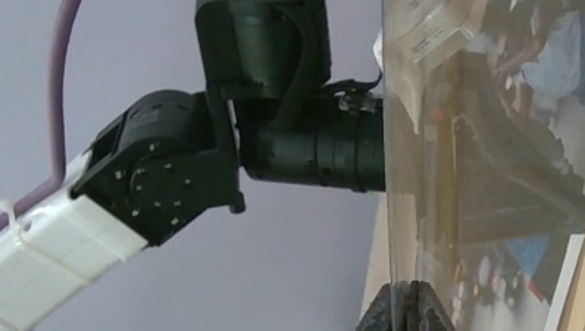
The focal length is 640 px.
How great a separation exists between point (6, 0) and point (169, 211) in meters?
0.519

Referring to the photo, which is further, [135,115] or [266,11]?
[135,115]

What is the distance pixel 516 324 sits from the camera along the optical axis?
43.7 cm

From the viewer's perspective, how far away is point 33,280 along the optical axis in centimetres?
41.3

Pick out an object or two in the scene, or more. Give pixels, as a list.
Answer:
- clear pane (449, 144)

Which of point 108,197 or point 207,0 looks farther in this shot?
point 108,197

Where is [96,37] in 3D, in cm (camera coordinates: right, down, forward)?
(-22.1, -14.8, 81.4)

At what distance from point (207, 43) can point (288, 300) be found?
59.3 cm

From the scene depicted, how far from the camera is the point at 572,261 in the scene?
378 millimetres

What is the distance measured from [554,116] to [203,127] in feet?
0.781

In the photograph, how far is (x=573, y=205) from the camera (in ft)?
1.254

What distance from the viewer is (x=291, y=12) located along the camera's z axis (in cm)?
34.4

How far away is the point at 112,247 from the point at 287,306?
523mm

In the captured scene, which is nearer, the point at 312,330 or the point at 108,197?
the point at 108,197

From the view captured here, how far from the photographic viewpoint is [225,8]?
34.6 cm

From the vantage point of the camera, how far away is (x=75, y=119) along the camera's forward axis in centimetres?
82.3

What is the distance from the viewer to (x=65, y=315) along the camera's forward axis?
0.854 m

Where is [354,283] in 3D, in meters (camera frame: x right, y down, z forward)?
(0.090, 0.167, 0.899)
